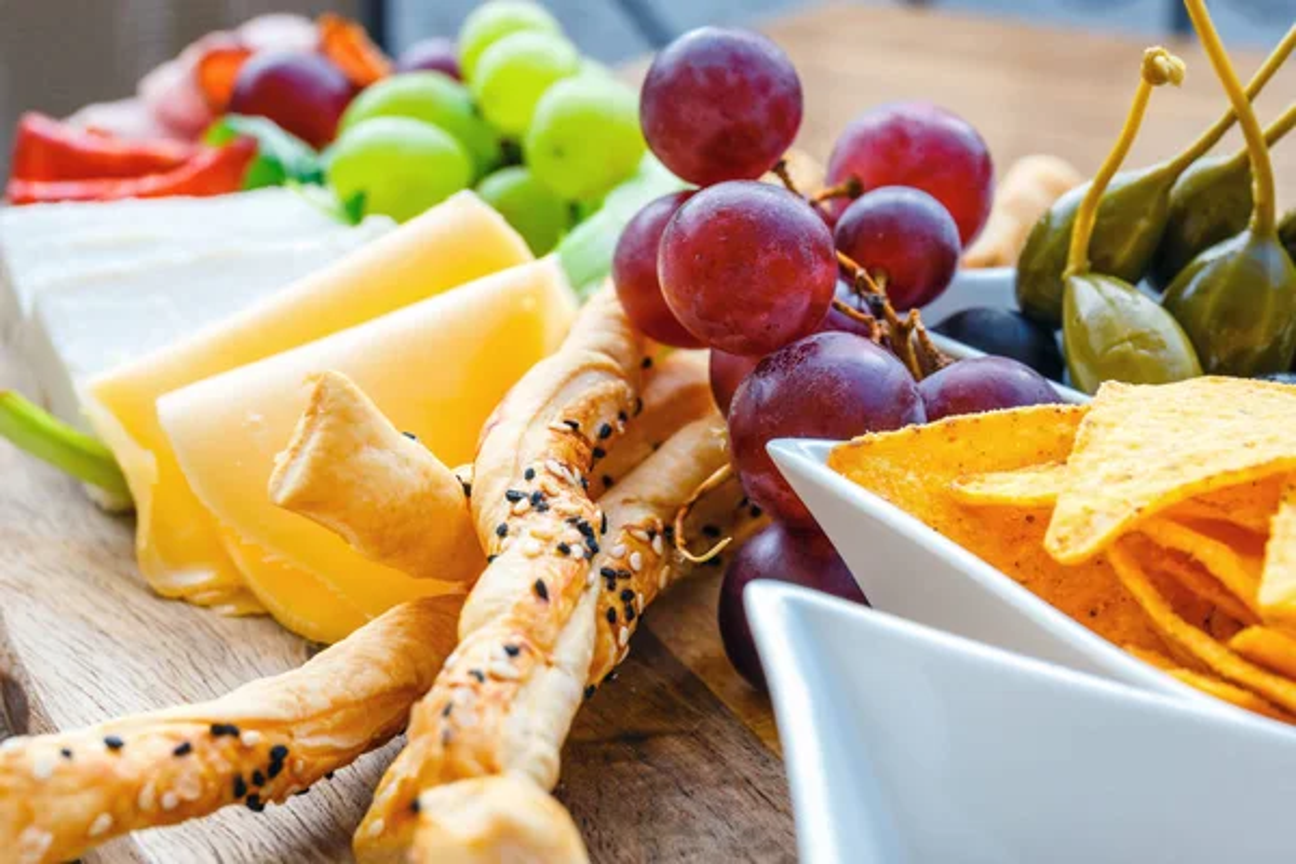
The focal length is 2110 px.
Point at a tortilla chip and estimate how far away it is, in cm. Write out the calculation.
Pixel: (996, 528)
Endpoints: (880, 433), (1161, 644)
Apparent size = √((1161 − 880)² + (644 − 433)²) = 351 px
Real size ≈ 4.1 cm
Depth = focal length × real size ÷ apparent size = 2110 × 4.1 ÷ 351 = 24.6 cm
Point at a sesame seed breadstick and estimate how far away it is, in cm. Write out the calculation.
Pixel: (521, 584)
Endpoints: (405, 856), (612, 294)
Apparent size = √((612 − 405)² + (856 − 294)²) = 599 px
Real size ≈ 6.8 cm
Depth = focal length × real size ÷ apparent size = 2110 × 6.8 ÷ 599 = 24.0 cm
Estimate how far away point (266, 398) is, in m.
0.297
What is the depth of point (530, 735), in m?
0.222
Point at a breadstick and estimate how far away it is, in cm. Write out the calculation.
Pixel: (376, 487)
Endpoints: (301, 420), (476, 575)
Apparent size = √((476 − 301)² + (575 − 420)²) = 234 px
Real size ≈ 2.8 cm
Depth = focal length × real size ÷ apparent size = 2110 × 2.8 ÷ 234 = 25.2 cm
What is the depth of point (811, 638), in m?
0.217
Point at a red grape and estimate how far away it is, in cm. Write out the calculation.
Pixel: (815, 407)
Endpoints: (735, 463), (891, 355)
Apparent size = √((891 − 735)² + (463 − 355)²) = 190 px
Real size ≈ 2.4 cm
Depth = focal length × real size ÷ apparent size = 2110 × 2.4 ÷ 190 = 26.7 cm
